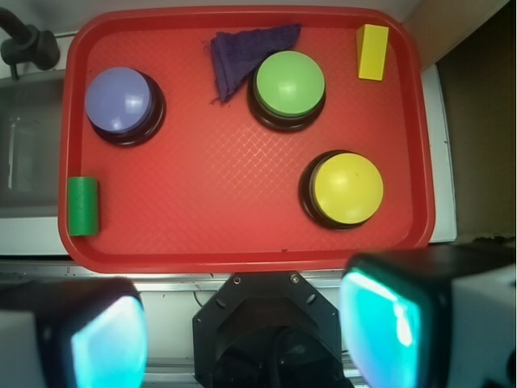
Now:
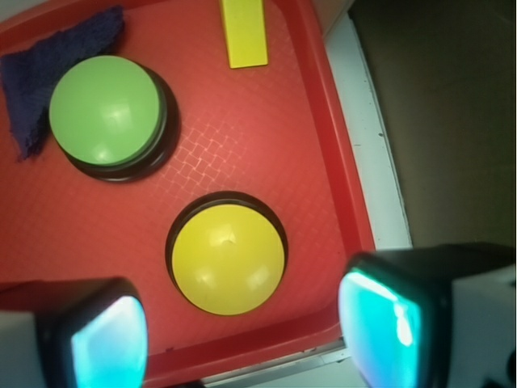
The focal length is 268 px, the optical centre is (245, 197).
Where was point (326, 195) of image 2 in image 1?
[406, 170]
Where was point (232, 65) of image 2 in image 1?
[359, 76]
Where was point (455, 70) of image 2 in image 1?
[499, 104]
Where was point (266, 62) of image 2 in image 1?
[381, 79]
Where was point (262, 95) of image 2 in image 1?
[375, 99]
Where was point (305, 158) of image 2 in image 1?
[397, 144]
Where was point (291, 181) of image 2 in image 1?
[385, 156]
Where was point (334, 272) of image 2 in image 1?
[403, 223]
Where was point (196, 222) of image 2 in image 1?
[335, 160]
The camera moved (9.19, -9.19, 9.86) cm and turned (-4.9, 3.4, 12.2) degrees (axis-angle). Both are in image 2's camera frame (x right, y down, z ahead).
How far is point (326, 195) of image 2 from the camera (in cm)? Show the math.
In image 1: (406, 170)
Lens distortion: too large to triangulate
Estimated depth ≈ 20.6 cm
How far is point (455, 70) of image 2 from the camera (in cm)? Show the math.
In image 1: (499, 104)
Lens distortion: too large to triangulate
Estimated depth ≈ 14.9 cm
